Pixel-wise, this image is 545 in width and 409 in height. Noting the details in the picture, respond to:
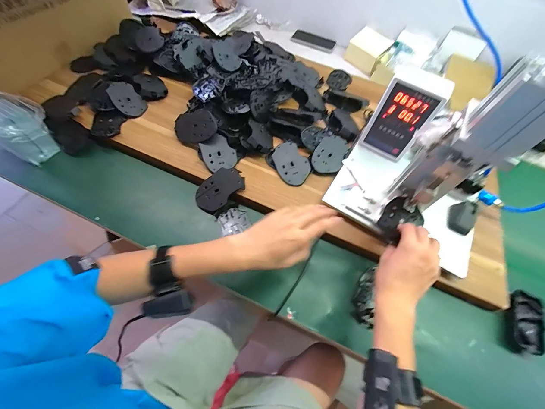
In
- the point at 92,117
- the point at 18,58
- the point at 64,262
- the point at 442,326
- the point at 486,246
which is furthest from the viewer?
the point at 18,58

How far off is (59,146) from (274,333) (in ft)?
3.293

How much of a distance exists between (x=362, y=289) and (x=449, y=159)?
0.274 m

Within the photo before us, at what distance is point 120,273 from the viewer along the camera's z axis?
33.6cm

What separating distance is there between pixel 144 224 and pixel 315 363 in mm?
509

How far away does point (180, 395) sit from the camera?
49.1cm

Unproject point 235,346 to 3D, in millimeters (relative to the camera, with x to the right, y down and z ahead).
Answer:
(-86, 326, 562)

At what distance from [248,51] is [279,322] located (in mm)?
1057

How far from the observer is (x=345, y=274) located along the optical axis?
1.610 feet

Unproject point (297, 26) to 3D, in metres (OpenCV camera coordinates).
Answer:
(0.099, -0.709, 0.975)

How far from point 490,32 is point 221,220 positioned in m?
0.977

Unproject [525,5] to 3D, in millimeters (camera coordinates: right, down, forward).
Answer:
(690, -543, 668)

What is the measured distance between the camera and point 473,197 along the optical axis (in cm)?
53.1

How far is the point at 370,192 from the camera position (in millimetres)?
530

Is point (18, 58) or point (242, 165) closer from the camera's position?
point (242, 165)

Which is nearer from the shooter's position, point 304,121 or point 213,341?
point 213,341

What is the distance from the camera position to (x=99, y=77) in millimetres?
636

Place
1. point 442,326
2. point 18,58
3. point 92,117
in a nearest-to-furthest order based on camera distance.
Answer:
point 442,326 < point 92,117 < point 18,58

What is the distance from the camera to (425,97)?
47.1 centimetres

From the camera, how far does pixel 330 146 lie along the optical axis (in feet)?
1.963

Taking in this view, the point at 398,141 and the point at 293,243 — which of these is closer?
the point at 293,243

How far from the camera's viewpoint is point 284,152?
58.4cm

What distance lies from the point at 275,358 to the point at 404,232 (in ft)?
2.966
